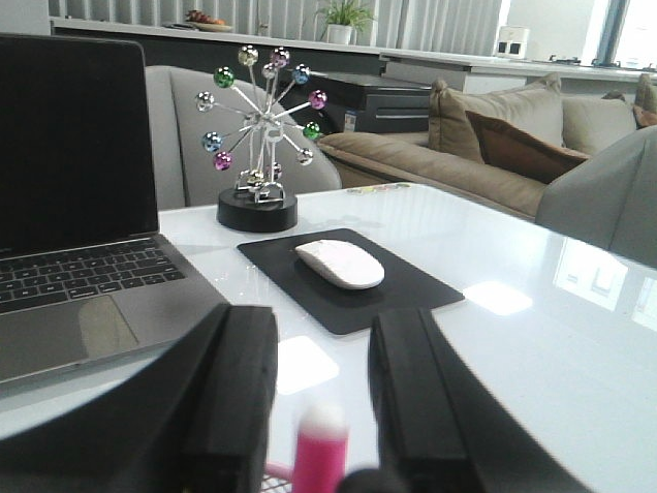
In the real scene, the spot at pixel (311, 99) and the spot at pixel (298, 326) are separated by 32.7 cm, point to point.
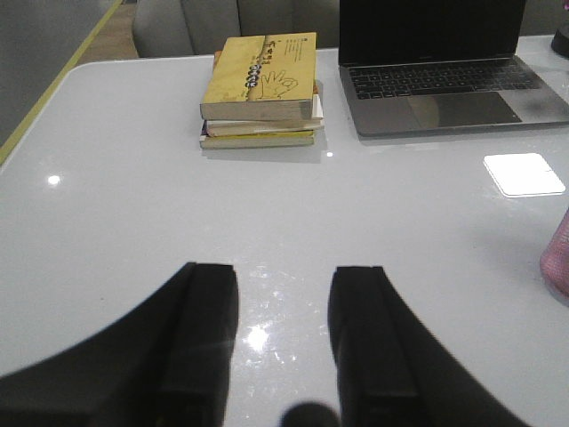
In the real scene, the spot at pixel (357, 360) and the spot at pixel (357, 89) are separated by 64.0 cm, point to point.
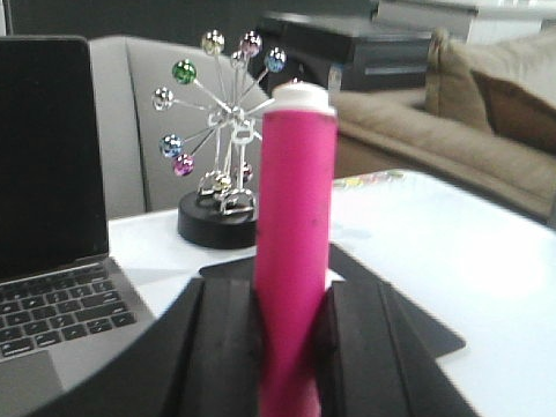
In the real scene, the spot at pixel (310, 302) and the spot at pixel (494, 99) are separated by 142.5 cm, point to point.
